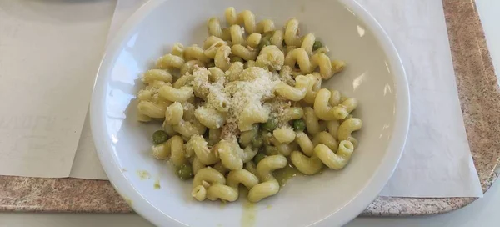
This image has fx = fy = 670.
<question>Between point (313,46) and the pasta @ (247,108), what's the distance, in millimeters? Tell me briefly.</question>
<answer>It comes to 93 millimeters.</answer>
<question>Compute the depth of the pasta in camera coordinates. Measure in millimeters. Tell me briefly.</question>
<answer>463 millimeters, roughly.</answer>
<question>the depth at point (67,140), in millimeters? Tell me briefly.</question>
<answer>503 millimeters, roughly.</answer>
